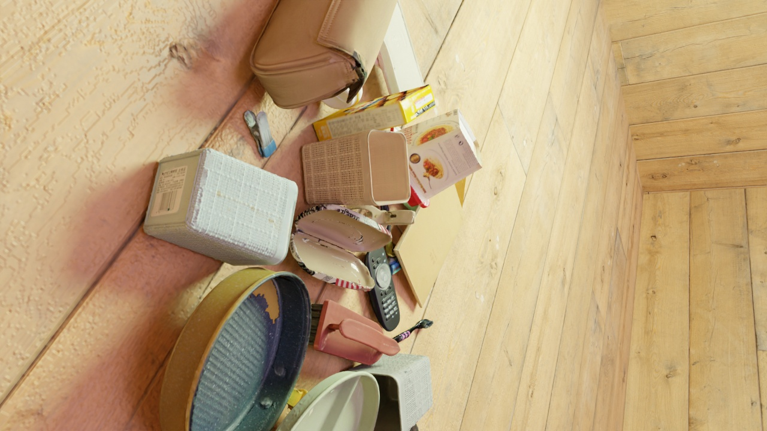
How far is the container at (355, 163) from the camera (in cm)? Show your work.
Opposite edges: (301, 166), (408, 166)
Real span across the view ≈ 13.6 cm
Span in pixels = 408 - 301 = 107 px
Focal length ≈ 550 px
Distance = focal length · real span / span in pixels = 550 · 13.6 / 107 = 69.9 cm
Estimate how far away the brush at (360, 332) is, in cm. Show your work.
Opposite edges: (316, 323), (400, 349)
Real span across the view ≈ 11.5 cm
Span in pixels = √((400 - 316)² + (349 - 323)²) = 88 px
Distance = focal length · real span / span in pixels = 550 · 11.5 / 88 = 71.9 cm
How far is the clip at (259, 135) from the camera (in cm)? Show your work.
Opposite edges: (247, 110), (268, 157)
Real span across the view ≈ 6.0 cm
Span in pixels = √((268 - 247)² + (157 - 110)²) = 51 px
Distance = focal length · real span / span in pixels = 550 · 6.0 / 51 = 64.7 cm
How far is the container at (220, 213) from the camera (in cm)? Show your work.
Opposite edges: (153, 184), (290, 232)
Real span across the view ≈ 14.2 cm
Span in pixels = √((290 - 153)² + (232 - 184)²) = 145 px
Distance = focal length · real span / span in pixels = 550 · 14.2 / 145 = 53.9 cm
